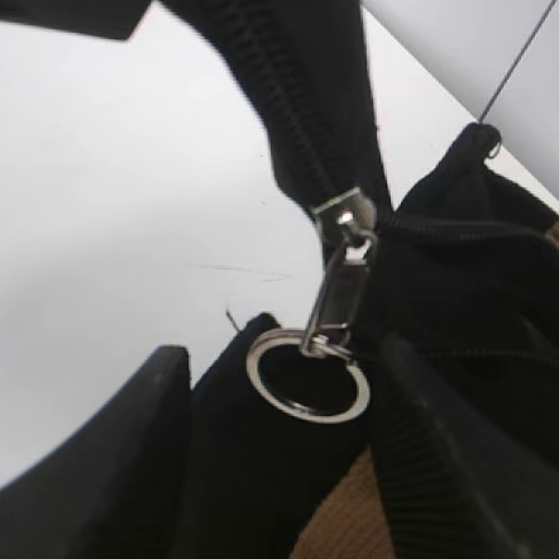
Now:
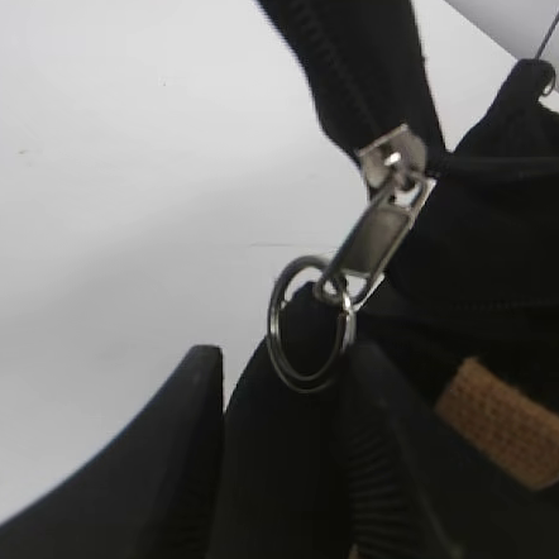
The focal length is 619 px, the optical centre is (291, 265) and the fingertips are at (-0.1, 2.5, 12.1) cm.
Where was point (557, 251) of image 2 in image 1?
[494, 304]
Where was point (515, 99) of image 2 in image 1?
[462, 160]
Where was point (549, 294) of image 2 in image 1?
[485, 343]
